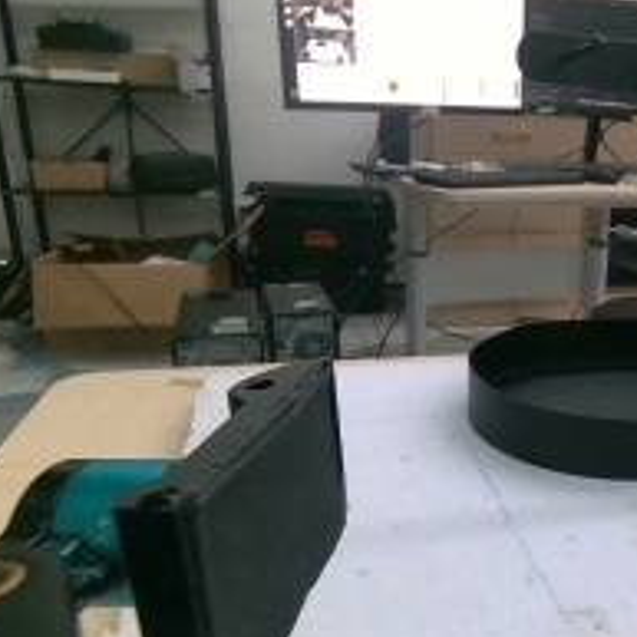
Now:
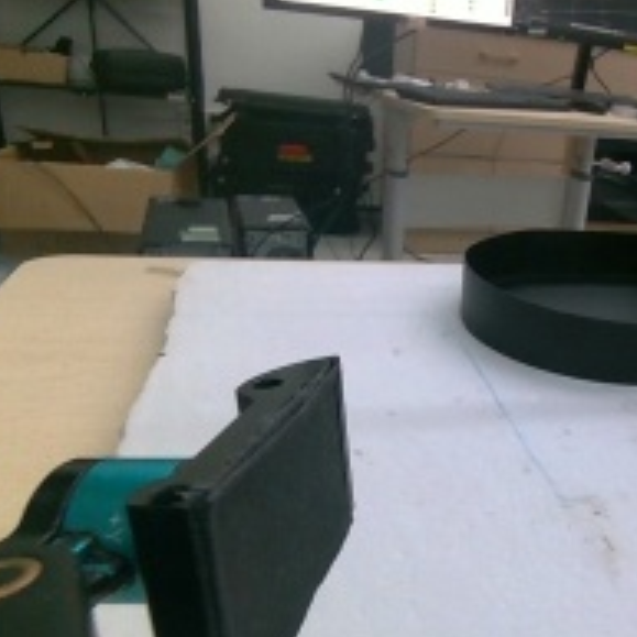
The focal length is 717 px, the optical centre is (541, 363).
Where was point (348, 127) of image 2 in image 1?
[369, 210]
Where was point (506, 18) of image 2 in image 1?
[516, 100]
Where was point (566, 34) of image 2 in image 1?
[574, 110]
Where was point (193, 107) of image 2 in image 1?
[223, 201]
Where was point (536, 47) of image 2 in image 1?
[547, 124]
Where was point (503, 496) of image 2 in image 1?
[504, 613]
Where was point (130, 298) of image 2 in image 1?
[152, 414]
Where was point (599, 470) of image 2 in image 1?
[601, 578]
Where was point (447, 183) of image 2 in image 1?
[467, 259]
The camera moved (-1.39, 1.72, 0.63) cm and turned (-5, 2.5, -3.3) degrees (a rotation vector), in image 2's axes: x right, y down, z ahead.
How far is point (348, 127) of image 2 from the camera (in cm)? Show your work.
Same point in image 1: (369, 210)
Lens distortion: small
Corrected for the turn = (369, 210) rotated by (5, -2.5, 3.3) degrees = (342, 130)
Disparity in x = 342 - 348 = -6 px, too small to triangulate
Depth ≈ 257.1 cm
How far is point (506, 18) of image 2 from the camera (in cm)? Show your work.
Same point in image 1: (516, 100)
Lens distortion: small
Corrected for the turn = (516, 100) rotated by (5, -2.5, 3.3) degrees = (501, 24)
Disparity in y = 24 - 18 = 6 px, too small to triangulate
Depth ≈ 178.4 cm
